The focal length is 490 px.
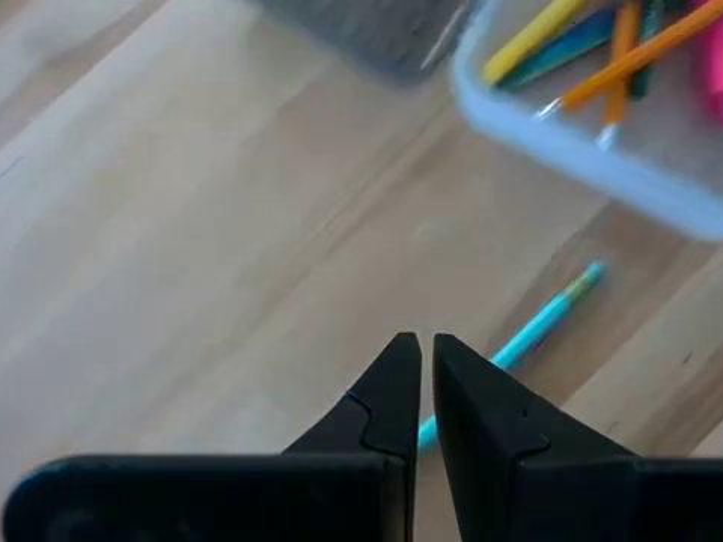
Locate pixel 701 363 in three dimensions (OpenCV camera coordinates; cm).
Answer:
(13.1, 3.6, 18.0)

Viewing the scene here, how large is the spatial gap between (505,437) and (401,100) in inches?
7.37

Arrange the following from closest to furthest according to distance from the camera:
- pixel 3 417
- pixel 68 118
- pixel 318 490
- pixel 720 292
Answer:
pixel 318 490, pixel 720 292, pixel 3 417, pixel 68 118

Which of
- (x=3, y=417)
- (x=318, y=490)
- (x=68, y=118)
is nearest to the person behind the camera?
(x=318, y=490)

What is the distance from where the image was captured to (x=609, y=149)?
196 millimetres

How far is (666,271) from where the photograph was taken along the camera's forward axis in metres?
0.188

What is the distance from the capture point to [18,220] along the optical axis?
24.1 cm

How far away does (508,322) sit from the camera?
0.195 metres

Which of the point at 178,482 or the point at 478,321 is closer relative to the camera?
the point at 178,482

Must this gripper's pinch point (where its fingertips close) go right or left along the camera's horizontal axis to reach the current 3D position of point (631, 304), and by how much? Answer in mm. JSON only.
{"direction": "right", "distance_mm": 92}

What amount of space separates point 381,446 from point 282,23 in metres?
0.230

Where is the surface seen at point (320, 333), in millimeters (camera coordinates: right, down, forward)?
(-17, 26, 207)

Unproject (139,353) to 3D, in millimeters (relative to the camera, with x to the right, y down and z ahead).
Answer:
(-97, 36, 218)

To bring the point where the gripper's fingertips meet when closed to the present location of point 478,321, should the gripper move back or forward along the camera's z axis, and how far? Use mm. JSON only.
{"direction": "forward", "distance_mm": 88}

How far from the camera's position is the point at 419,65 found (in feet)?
0.722

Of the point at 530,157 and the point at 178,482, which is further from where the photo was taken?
the point at 530,157

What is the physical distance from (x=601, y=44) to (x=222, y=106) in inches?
6.82

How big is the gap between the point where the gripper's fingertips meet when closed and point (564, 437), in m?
0.049

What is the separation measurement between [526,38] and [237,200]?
0.473 ft

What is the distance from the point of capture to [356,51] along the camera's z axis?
22.7 centimetres

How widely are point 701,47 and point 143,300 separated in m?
0.262

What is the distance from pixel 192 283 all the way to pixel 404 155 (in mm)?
110

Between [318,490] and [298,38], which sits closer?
[318,490]

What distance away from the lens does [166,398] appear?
0.697 ft

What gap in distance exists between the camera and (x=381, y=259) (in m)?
0.208

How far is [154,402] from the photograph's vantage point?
213 millimetres

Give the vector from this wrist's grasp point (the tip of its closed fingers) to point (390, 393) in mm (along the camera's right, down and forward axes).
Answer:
(-11, -1, -33)
